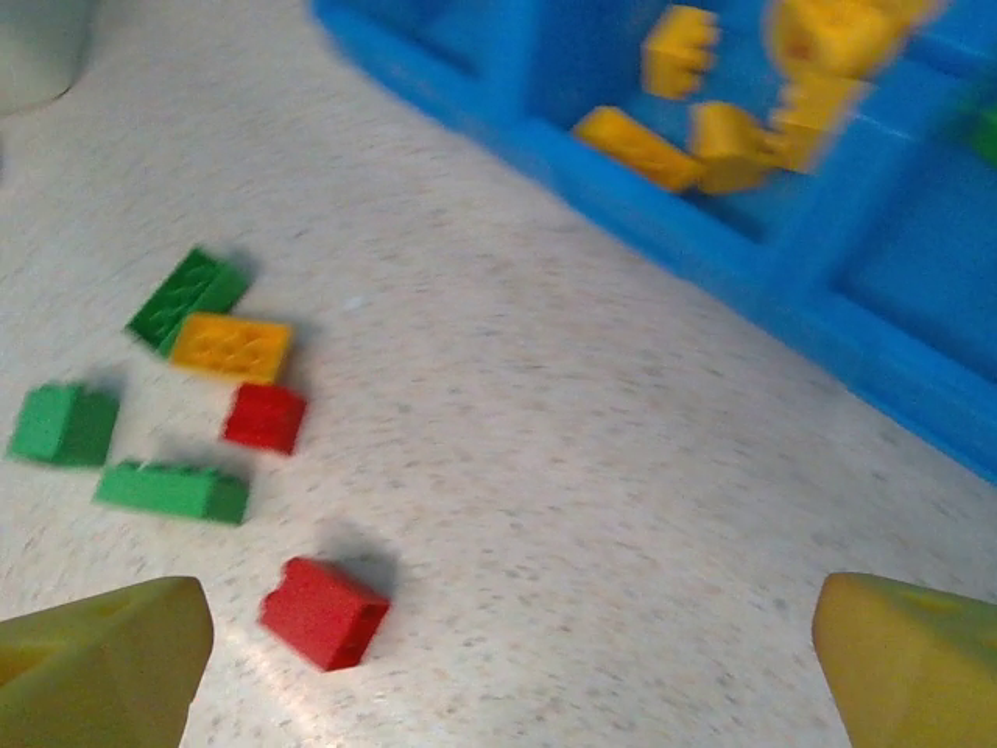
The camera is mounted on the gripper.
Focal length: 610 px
Input: Suppose the green lego at pixel (64, 427) was accidentally set down in the red block at pixel (327, 614)'s spot. To return it, should it go right or left in this view?
Output: left
Input: For someone facing the lens head-on, which arm, left or right, would have to reach across their body to touch the yellow lego at pixel (215, 343)?
Output: left
Input: After a vertical flip of this frame, where would the red block at pixel (327, 614) appear: right or left?
Output: left
Input: Which half of the picture (left or right) would you mask so that the yellow lego at pixel (215, 343) stays visible?
Output: right
